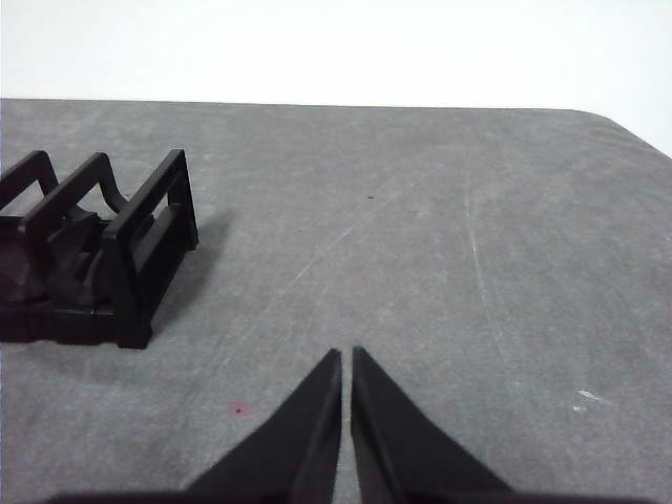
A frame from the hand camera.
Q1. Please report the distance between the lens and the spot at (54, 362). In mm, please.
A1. 268 mm

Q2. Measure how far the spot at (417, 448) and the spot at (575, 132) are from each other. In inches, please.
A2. 26.3 in

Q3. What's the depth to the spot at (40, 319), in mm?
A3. 272 mm

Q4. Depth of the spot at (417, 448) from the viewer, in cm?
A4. 7.6 cm

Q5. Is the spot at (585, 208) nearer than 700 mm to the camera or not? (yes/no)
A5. Yes

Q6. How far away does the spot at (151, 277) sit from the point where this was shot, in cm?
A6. 29.5 cm

